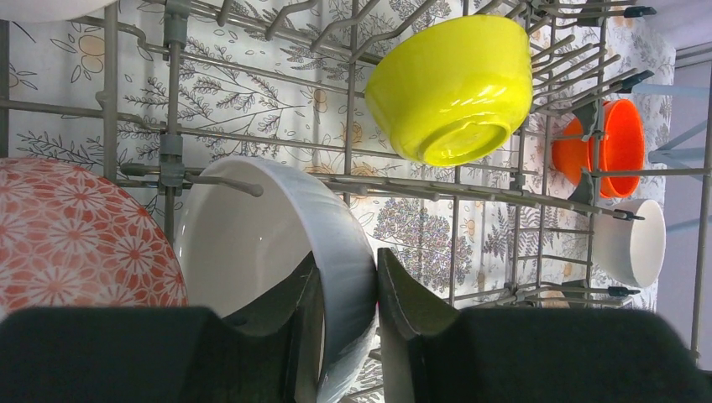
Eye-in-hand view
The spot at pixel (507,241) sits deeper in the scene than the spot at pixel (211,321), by 36.6 centimeters.
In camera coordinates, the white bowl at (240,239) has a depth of 20.1 centimeters.
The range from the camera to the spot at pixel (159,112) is 21.2 centimeters.
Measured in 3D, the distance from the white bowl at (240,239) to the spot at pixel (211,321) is 17.0 centimeters.
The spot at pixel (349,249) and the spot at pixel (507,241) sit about 32.7 centimeters from each other.
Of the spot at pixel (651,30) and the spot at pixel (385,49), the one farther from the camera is the spot at pixel (651,30).
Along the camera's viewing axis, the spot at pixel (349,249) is 12.7 centimeters out.
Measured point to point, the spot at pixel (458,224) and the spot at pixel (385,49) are 17.8 centimeters apart.
